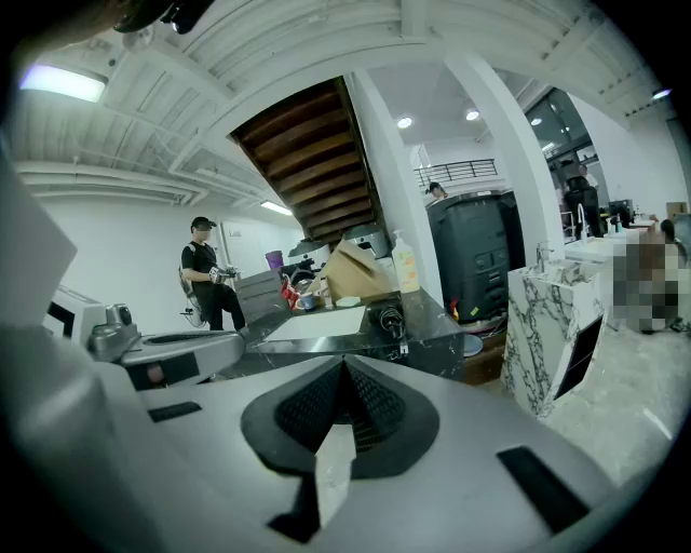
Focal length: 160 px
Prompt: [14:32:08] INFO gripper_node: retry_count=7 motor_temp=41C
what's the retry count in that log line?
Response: 7 retries

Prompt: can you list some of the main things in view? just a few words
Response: stairs, people, a dark counter, a pump bottle, a big dark bin, a gripper

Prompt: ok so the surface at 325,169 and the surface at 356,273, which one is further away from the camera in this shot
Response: The surface at 325,169.

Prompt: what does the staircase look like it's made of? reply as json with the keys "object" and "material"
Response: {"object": "staircase", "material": "wood"}

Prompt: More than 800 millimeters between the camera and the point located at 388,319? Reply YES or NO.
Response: NO.

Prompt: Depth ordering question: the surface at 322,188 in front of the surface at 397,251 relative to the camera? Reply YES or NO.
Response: NO.

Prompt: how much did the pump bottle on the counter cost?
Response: i can't tell what it cost from a photo.

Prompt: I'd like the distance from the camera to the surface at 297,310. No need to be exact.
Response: About 995 millimeters.

